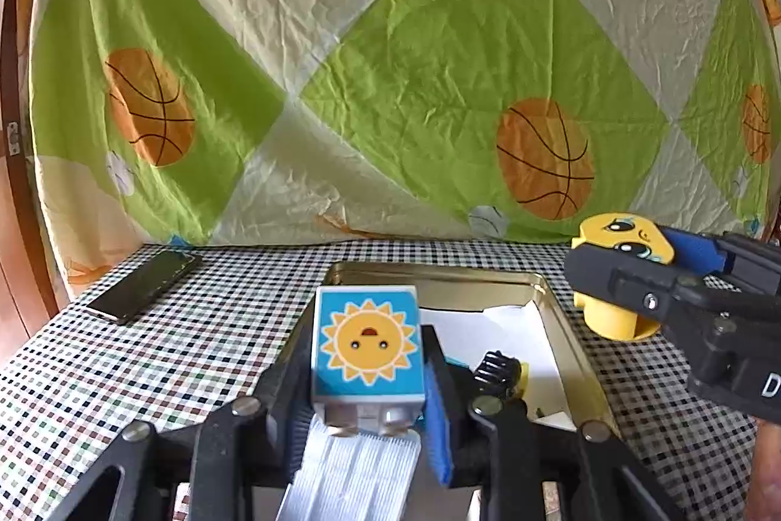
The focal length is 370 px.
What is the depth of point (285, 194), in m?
0.457
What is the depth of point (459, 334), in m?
0.305
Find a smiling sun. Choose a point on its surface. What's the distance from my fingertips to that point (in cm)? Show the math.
Where the fingertips would meet: at (365, 339), depth ≈ 13.1 cm
Smiling sun: at (368, 343), depth ≈ 10.1 cm
Ahead = object depth - fingertip depth = 10.1 - 13.1 = -3.0 cm
Right of the fingertips ≈ 0.1 cm
Down from the fingertips ≈ -0.7 cm
Straight-line distance = √(ahead² + right² + down²) = √((-3.0)² + 0.1² + (-0.7)²) = 3.1 cm
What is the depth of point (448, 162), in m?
0.430
